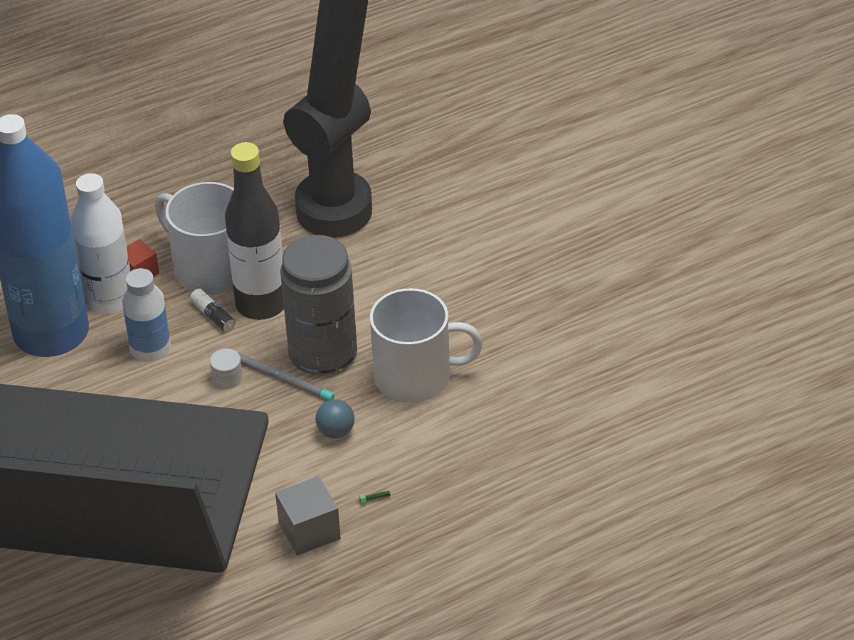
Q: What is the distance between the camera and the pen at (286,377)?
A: The pen at (286,377) sits about 273cm away.
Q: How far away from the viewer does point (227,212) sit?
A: Around 272cm.
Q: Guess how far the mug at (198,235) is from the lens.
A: Looks like 277cm.
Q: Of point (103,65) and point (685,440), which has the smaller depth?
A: It looks like point (685,440) is nearer.
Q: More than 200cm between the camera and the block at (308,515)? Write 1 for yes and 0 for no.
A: 1
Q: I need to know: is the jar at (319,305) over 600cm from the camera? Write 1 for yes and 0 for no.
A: 0
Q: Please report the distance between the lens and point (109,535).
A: That's 250cm.
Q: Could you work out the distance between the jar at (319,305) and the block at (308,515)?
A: Around 25cm.
